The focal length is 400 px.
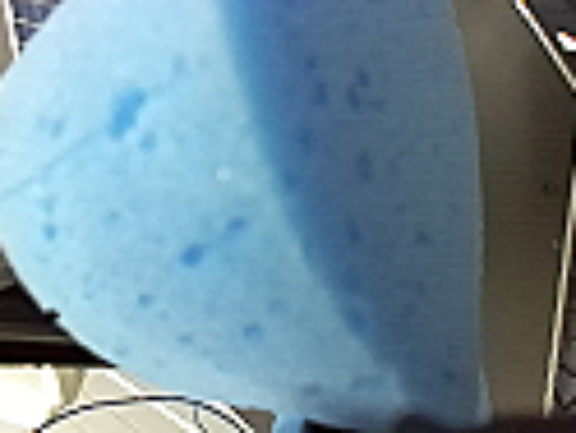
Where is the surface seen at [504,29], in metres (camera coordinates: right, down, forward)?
(0.146, -0.126, 0.272)

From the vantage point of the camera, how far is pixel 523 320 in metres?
0.330

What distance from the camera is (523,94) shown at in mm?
277

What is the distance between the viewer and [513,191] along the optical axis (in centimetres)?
29.9

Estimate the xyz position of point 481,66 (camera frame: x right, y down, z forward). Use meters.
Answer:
(0.135, -0.105, 0.282)

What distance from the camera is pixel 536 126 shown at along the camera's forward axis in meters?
0.279

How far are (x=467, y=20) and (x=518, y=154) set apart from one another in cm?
10.0

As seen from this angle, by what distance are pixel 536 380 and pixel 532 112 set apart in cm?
22.8

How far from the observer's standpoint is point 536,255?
307 mm

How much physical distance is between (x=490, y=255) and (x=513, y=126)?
10.2cm

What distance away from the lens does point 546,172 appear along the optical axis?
28.6 centimetres

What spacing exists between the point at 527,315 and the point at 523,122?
157 mm

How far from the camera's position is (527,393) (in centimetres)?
35.4

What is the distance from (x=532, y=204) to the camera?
0.296m
